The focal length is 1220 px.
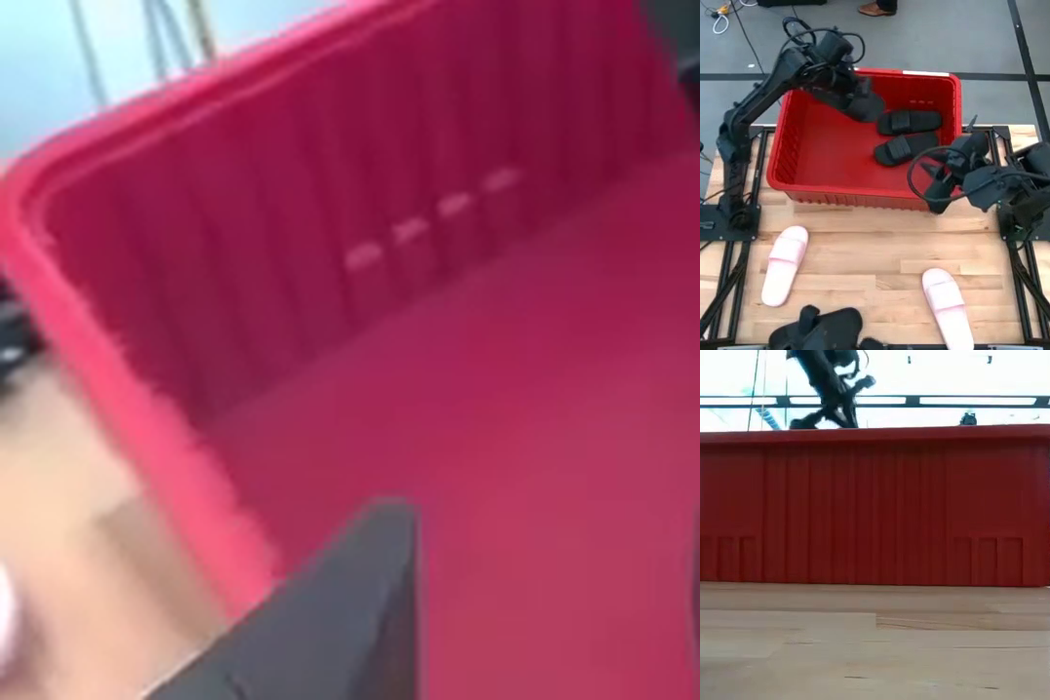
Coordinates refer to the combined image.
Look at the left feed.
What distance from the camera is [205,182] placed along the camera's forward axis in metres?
0.590

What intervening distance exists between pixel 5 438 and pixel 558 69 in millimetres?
375

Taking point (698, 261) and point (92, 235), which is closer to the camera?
point (92, 235)

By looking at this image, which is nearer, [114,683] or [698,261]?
[114,683]

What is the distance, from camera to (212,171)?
23.17 inches

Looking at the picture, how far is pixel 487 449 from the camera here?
0.653 metres

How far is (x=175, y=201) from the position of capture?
0.587m

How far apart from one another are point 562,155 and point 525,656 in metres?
0.302

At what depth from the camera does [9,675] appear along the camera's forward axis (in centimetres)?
60.7

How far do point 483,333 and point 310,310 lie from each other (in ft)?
0.342

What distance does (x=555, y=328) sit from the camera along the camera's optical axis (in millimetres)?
705

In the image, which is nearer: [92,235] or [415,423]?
[92,235]

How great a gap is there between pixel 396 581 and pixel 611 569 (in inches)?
20.93

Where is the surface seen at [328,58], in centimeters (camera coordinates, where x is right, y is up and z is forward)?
(-0.9, 14.0, 58.7)

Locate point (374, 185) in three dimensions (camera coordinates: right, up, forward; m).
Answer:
(0.015, 0.087, 0.652)

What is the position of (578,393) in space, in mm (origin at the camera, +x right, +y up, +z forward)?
(128, -24, 671)

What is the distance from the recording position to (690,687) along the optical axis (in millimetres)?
550

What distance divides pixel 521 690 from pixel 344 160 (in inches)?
10.87

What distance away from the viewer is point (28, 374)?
2.442ft

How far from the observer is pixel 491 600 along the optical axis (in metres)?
0.594

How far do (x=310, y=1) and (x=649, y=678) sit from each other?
7.684 feet
